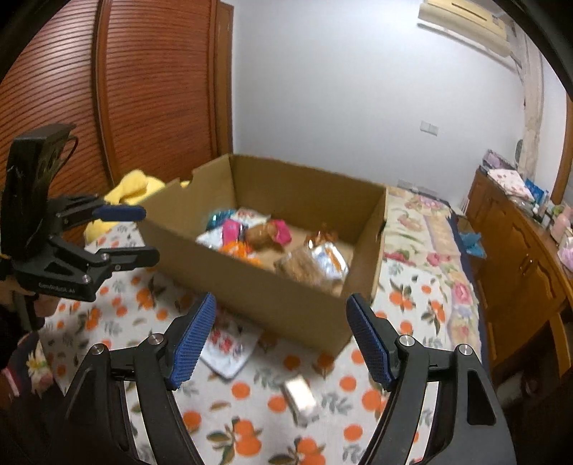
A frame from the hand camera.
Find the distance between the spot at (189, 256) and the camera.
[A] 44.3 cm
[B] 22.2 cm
[B] 22.2 cm

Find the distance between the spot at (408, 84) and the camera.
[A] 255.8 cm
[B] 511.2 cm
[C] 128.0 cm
[C] 128.0 cm

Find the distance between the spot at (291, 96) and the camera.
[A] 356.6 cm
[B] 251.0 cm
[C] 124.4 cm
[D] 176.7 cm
[D] 176.7 cm

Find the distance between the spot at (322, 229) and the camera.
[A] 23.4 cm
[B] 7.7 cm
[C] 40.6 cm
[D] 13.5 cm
[C] 40.6 cm

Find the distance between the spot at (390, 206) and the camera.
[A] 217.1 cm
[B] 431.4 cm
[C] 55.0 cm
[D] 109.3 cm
[D] 109.3 cm

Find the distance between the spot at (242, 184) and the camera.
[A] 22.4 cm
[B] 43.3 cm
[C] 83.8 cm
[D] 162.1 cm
[B] 43.3 cm

